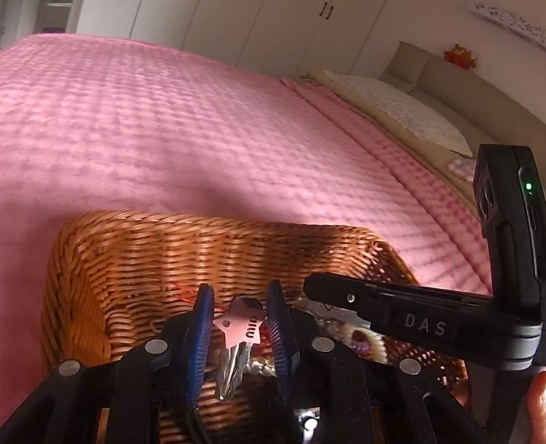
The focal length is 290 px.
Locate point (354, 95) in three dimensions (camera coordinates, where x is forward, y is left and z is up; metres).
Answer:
(1.190, -0.383, 0.571)

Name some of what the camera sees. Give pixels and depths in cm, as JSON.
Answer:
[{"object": "pale pink star charm", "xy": [238, 327], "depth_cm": 11.9}]

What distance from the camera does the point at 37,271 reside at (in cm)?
15.0

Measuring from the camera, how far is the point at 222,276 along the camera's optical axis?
21.1 centimetres

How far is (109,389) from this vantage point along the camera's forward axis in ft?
0.195

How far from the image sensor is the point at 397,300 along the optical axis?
0.374 ft

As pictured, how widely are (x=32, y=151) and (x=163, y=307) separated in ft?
0.780

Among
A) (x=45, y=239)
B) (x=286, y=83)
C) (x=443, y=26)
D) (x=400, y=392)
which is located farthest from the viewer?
(x=443, y=26)

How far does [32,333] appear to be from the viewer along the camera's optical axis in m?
0.120

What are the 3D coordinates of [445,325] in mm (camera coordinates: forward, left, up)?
(95, -70, -41)

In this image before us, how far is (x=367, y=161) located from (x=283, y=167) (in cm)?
40.1

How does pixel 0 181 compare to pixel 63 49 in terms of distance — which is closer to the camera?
pixel 0 181

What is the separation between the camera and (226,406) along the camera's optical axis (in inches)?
5.50

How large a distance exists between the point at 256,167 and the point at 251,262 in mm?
226

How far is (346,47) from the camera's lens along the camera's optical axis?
6.504ft

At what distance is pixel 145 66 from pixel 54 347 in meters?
0.746

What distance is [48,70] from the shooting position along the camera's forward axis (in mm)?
399

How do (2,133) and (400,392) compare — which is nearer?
(400,392)
